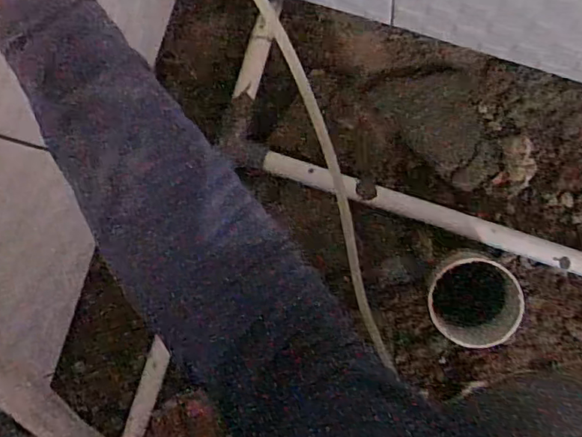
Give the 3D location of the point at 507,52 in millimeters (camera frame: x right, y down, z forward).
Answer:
(232, -178, 601)

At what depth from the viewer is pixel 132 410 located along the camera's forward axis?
0.72 meters

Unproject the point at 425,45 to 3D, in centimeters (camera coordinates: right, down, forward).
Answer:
(16.0, -20.6, 67.0)

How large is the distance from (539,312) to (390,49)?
369 mm

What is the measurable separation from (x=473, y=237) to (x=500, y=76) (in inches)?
7.57

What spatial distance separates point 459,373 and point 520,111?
32.9 cm

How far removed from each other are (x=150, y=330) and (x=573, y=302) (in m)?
0.52

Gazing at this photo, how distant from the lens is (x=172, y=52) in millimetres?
688

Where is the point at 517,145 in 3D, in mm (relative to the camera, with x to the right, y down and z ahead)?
(276, -90, 686)

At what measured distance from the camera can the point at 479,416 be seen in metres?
0.69

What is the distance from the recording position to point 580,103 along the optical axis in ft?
2.16

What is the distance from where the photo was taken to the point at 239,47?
0.66 metres

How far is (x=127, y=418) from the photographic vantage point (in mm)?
722

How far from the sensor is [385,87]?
27.57 inches

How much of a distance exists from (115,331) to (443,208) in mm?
437

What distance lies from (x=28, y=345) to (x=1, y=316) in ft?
0.21

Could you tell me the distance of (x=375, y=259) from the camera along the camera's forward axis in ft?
2.35

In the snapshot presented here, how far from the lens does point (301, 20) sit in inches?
26.99
